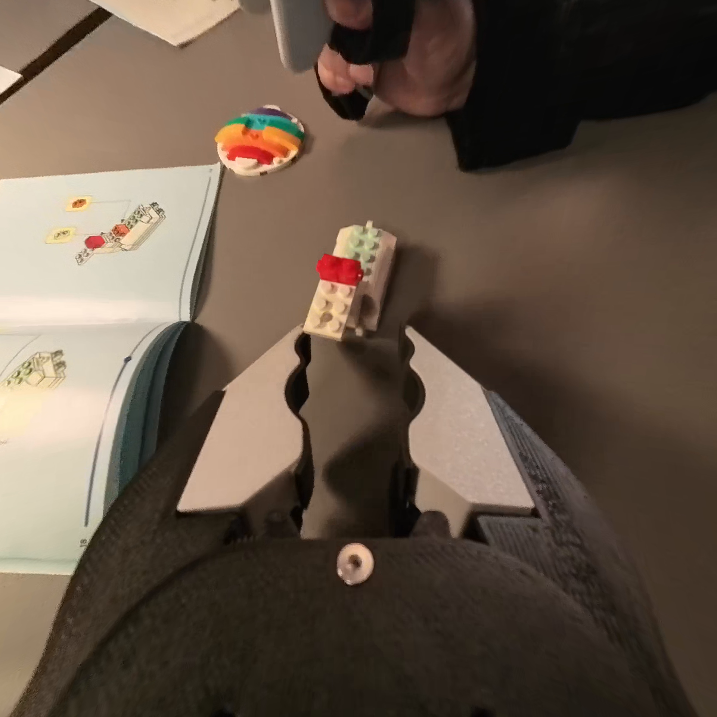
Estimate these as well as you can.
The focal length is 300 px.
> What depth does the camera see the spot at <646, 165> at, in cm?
18.9 cm
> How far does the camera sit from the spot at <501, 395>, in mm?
147 mm
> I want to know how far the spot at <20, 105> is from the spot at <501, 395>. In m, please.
0.443 m
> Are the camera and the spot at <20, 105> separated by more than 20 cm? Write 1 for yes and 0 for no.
1
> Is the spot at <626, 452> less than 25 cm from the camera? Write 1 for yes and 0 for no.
1
